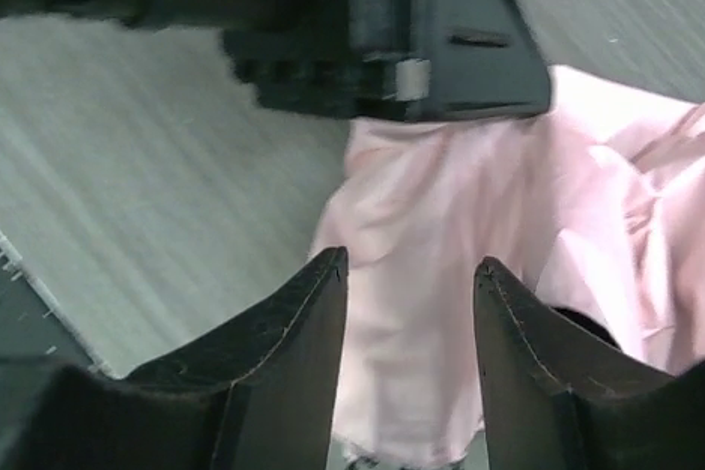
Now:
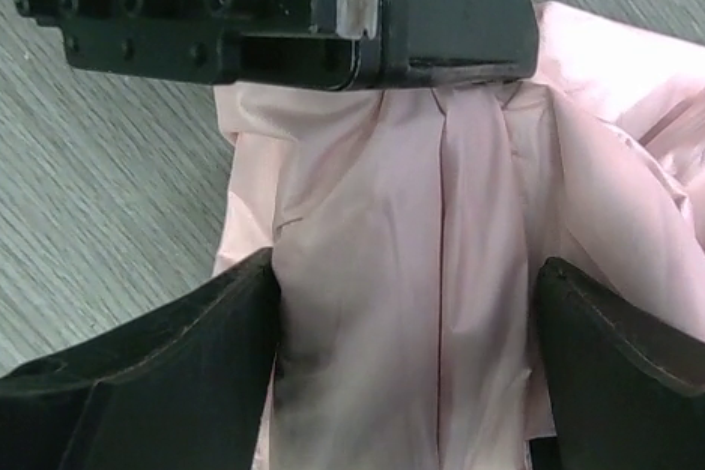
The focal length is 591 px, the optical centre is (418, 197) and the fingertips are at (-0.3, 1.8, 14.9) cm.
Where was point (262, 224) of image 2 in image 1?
[355, 216]
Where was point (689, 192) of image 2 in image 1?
[663, 194]
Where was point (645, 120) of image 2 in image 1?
[629, 146]
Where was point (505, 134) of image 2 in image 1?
[519, 157]
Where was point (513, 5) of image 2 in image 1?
[528, 66]
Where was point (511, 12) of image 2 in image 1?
[527, 71]
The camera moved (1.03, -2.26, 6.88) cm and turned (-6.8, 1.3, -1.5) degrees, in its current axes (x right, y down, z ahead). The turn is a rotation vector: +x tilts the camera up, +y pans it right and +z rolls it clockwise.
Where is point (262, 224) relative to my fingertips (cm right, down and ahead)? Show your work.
Match in image 1: (355, 216)
Lens distortion: small
Without the rotation = (355, 216) rotated by (6.8, -1.3, 1.5) degrees = (342, 144)
Shift in x = 342 - 262 = 80 px
Pixels from centre = 342 - 418 = -76 px
Depth = (focal length · move right - pixels from centre · move ahead) / shift = (591 · 1.03 - (-76) · 6.88) / 80 = (608.73 - (-522.88)) / 80 = 1131.61 / 80 = 14.1 cm
Right of the camera = (x - centre x) · depth / focal length = (262 - 418) · 14.1 / 591 = -3.7 cm
Down from the camera = (y - centre y) · depth / focal length = (224 - 197) · 14.1 / 591 = 0.6 cm
Offset = (right, down, depth) - fingertips = (-3.7, 0.6, 14.1) - (-0.3, 1.8, 14.9) = (-3.4, -1.2, -0.8) cm
Would closing now pinch that exact spot? maybe
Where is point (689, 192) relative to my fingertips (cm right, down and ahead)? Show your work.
Match in image 1: (663, 194)
Lens distortion: small
Without the rotation = (663, 194) rotated by (6.8, -1.3, 1.5) degrees = (650, 130)
Shift in y = 130 - 192 = -62 px
Pixels from centre = 130 - 197 = -67 px
Depth = (focal length · move down - pixels from centre · move ahead) / shift = (591 · (-2.26) - (-67) · 6.88) / (-62) = (-1335.66 - (-460.96)) / (-62) = -874.7 / (-62) = 14.1 cm
Right of the camera = (x - centre x) · depth / focal length = (689 - 418) · 14.1 / 591 = 6.5 cm
Down from the camera = (y - centre y) · depth / focal length = (192 - 197) · 14.1 / 591 = -0.1 cm
Offset = (right, down, depth) - fingertips = (6.5, -0.1, 14.1) - (-0.3, 1.8, 14.9) = (6.8, -1.9, -0.8) cm
Would closing now pinch that exact spot? no
